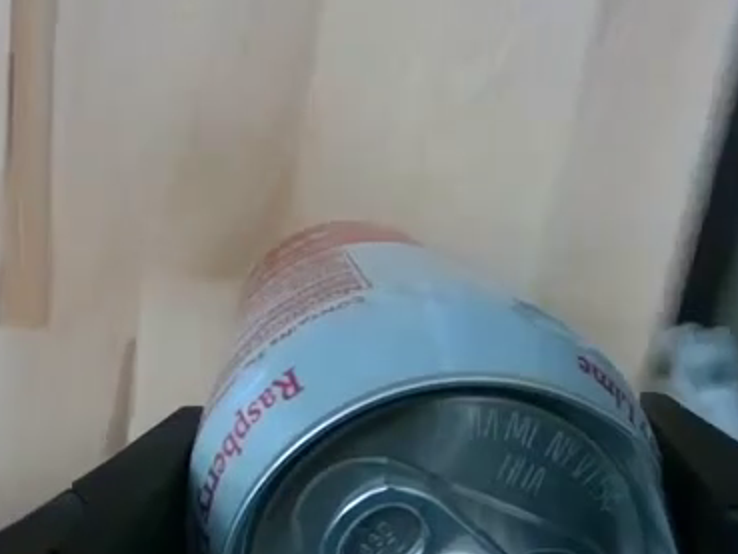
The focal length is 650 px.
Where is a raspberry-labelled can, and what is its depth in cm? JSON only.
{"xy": [445, 511], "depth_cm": 7.7}
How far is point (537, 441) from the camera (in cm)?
7.7
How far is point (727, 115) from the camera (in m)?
0.220
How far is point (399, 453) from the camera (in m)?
0.076
